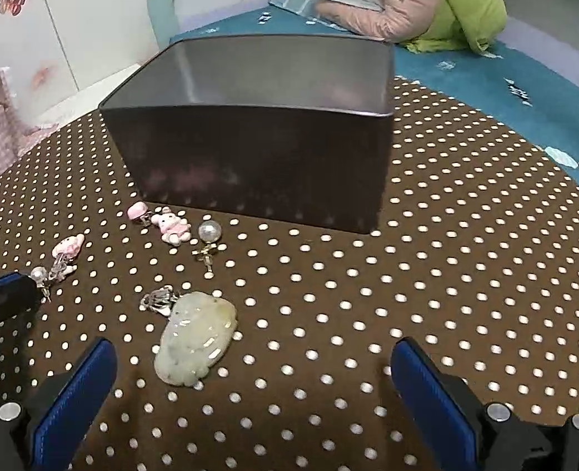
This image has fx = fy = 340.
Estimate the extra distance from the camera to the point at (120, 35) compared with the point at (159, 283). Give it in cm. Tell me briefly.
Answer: I'd say 91.2 cm.
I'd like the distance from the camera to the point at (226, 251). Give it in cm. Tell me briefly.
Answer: I'd say 17.1 cm.
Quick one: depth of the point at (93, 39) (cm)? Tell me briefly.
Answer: The point at (93, 39) sits about 101.2 cm away.
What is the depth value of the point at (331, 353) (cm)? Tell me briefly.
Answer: That's 13.5 cm.
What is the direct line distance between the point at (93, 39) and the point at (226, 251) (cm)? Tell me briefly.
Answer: That's roughly 134.6 cm.
